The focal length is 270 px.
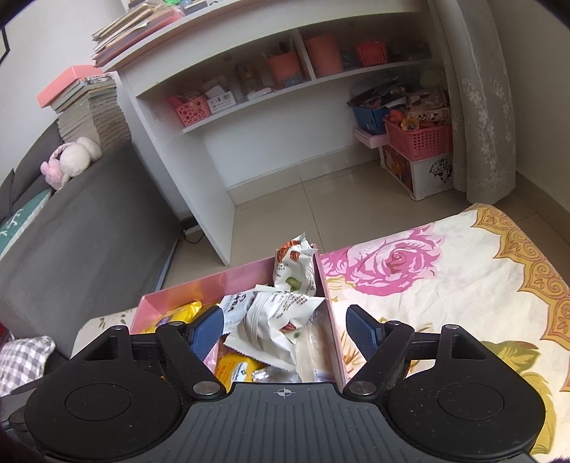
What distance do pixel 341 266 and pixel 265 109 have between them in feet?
2.888

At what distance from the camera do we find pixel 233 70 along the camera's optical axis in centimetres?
81.2

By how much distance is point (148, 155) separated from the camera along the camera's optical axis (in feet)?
3.152

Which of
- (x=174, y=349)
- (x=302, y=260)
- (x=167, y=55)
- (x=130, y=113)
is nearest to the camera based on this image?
(x=174, y=349)

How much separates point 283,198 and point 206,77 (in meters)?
0.600

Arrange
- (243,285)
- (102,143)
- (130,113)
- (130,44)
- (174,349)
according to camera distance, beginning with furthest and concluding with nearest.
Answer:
1. (130,113)
2. (102,143)
3. (130,44)
4. (243,285)
5. (174,349)

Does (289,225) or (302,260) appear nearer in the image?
(302,260)

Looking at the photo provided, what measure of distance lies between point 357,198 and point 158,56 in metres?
0.819

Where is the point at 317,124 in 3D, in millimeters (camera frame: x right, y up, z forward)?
(135, 510, 1030)

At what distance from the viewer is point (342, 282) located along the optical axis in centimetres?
29.8

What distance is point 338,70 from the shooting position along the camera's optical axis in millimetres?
748

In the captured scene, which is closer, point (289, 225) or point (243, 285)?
point (243, 285)

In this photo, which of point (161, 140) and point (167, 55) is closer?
point (167, 55)

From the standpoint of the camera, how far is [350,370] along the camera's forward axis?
220 millimetres

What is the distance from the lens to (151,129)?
60.2cm

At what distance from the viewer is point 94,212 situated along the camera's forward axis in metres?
0.625

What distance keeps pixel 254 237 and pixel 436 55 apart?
38.58 inches

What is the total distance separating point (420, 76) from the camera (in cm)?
71.6

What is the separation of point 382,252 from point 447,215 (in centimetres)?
61.0

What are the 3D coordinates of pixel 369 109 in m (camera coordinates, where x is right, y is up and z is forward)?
(0.298, 0.483, 0.820)

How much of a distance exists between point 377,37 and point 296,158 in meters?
0.634

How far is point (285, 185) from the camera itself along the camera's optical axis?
118.5 centimetres

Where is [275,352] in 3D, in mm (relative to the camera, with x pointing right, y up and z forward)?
(-8, -83, 197)
